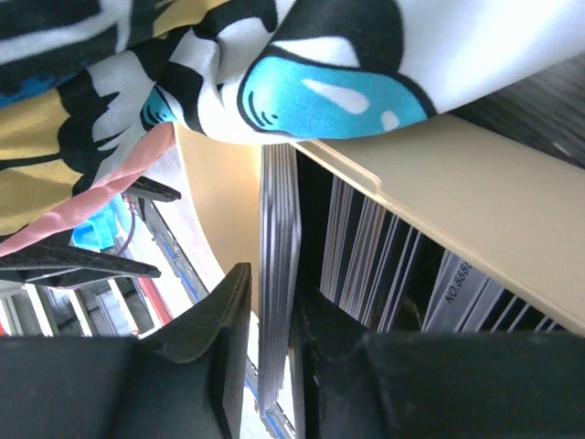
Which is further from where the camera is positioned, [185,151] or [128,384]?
[185,151]

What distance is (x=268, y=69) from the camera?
0.062 meters

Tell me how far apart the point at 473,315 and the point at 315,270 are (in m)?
0.058

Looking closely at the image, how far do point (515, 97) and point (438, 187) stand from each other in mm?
36

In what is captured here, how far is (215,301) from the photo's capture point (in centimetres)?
10.3

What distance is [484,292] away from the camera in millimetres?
88

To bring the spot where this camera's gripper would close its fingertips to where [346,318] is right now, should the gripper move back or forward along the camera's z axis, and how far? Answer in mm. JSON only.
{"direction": "back", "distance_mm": 57}

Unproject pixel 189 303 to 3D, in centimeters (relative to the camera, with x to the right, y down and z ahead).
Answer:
(-15.2, 12.4, 57.6)

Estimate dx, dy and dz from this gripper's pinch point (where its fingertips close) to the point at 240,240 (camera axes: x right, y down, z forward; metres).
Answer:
(-0.014, -0.010, 0.035)

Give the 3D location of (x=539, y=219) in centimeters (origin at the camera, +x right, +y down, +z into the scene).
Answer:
(4.0, 0.0, 6.5)

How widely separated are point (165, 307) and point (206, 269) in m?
0.546

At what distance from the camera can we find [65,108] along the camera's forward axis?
0.205 ft

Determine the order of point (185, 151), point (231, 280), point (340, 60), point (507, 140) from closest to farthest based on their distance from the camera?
point (340, 60) < point (507, 140) < point (231, 280) < point (185, 151)

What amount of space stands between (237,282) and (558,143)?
0.290 feet

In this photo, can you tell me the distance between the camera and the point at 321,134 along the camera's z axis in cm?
7.3

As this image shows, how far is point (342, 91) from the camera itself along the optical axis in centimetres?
6.2

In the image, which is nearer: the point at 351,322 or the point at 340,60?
the point at 340,60

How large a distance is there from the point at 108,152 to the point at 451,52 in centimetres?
6.6

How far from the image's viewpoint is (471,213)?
66 millimetres

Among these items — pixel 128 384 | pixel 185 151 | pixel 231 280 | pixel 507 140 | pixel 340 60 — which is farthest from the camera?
pixel 185 151

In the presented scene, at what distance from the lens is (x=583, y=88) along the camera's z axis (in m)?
0.078

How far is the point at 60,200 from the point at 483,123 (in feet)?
0.321

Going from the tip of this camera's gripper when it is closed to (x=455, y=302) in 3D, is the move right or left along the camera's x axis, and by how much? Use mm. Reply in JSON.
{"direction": "right", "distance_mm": 49}

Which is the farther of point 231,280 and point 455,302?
point 231,280

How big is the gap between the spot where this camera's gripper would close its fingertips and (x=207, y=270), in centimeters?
27.2

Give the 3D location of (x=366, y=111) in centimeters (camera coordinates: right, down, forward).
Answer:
(1.2, -1.8, 6.8)

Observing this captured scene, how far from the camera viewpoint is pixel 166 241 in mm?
549
